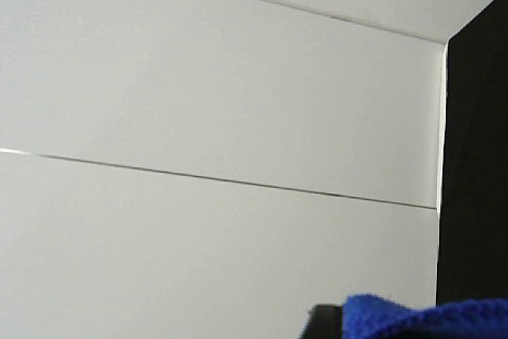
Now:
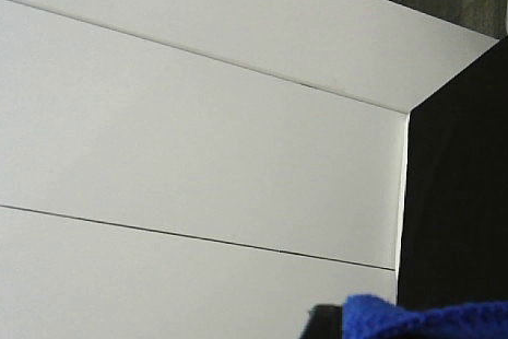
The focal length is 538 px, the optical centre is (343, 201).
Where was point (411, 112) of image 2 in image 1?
[449, 41]
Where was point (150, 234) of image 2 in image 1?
[186, 179]
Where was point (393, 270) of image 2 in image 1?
[435, 209]
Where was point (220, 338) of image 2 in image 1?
[261, 279]
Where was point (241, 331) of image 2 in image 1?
[282, 273]
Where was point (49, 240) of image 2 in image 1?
[88, 186]
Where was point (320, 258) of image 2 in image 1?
[357, 198]
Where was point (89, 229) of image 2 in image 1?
[126, 175]
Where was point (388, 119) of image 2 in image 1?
[424, 51]
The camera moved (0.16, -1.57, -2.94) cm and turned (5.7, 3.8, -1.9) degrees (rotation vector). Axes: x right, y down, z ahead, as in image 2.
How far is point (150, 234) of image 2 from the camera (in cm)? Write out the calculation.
In image 1: (186, 179)
Lens distortion: small
With the camera's turn undone = (186, 179) rotated by (-5.7, -3.8, 1.9) degrees = (146, 227)
Shift in y = 227 − 234 = -7 px, too small to triangulate
Depth by eye ≈ 106.0 cm
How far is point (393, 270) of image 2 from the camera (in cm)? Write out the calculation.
In image 1: (435, 209)
Lens distortion: small
With the camera's turn undone = (435, 209) rotated by (-5.7, -3.8, 1.9) degrees = (398, 265)
Shift in x = 398 − 393 = 5 px, too small to triangulate
Depth by eye ≈ 126.6 cm
